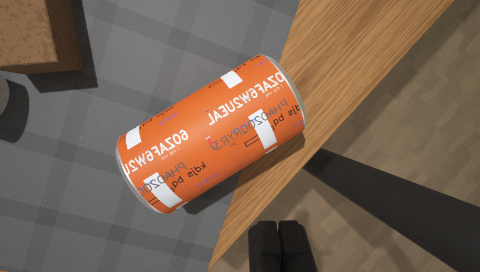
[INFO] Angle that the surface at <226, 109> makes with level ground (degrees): 23
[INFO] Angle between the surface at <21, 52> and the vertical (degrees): 90
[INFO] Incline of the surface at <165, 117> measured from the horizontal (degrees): 59
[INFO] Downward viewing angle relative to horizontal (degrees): 80
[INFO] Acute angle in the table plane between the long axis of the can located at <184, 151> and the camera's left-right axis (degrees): 31
